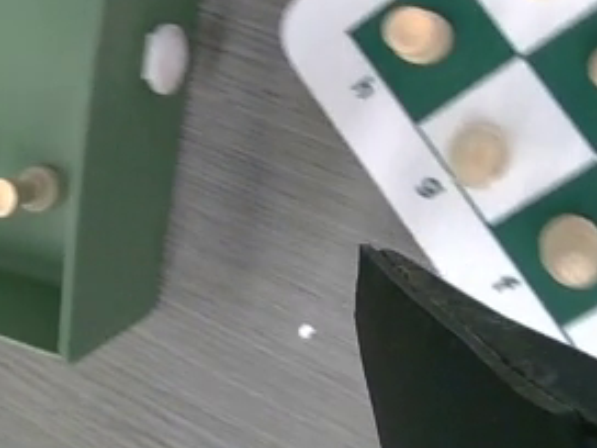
Tell me which of the surface at (156, 431) and the surface at (389, 9) is more distant from the lens.
Answer:
The surface at (156, 431)
Tell me which of the surface at (229, 359) and the surface at (543, 402) is more distant from the lens.
Answer:
The surface at (229, 359)
Tell me which of the surface at (341, 271) and the surface at (589, 394) is more distant from the lens.
Answer:
The surface at (341, 271)
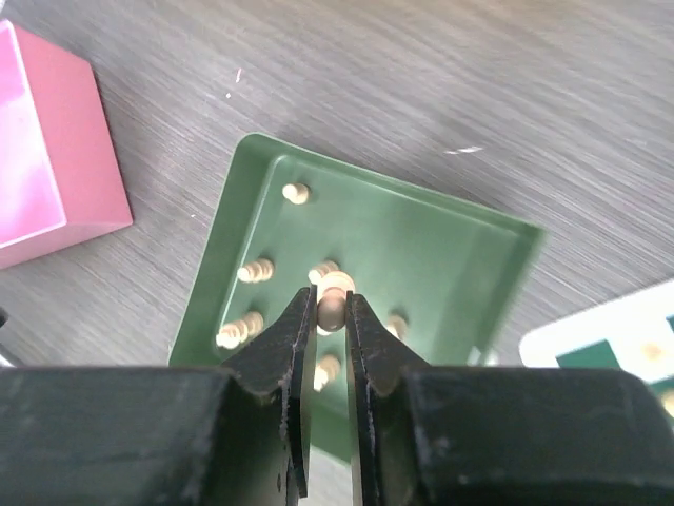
Tell me which of the surface at (191, 209) and the surface at (551, 179) is more distant from the lens.
Answer:
The surface at (191, 209)
Tell me which of the surface at (404, 333) and the surface at (42, 278) is more distant from the lens.
Answer:
The surface at (42, 278)
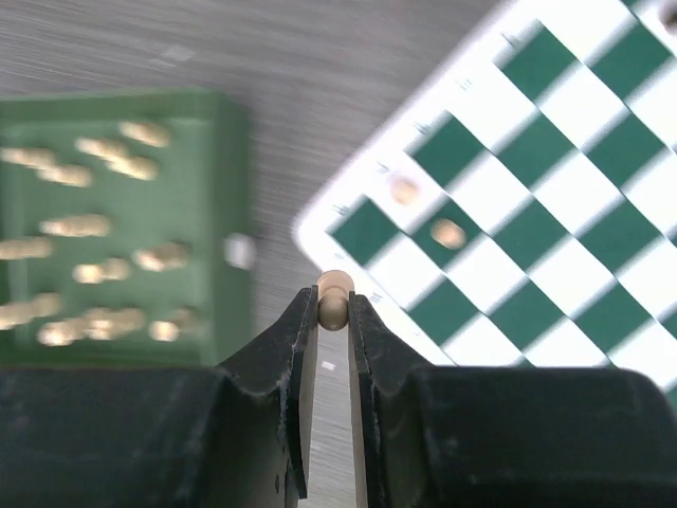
Tell me which of the surface at (176, 354) and the surface at (309, 314) is more distant from the lens.
Answer:
The surface at (176, 354)
Tell me which of the surface at (597, 449) and the surface at (426, 312) is more distant from the lens.
Answer:
The surface at (426, 312)
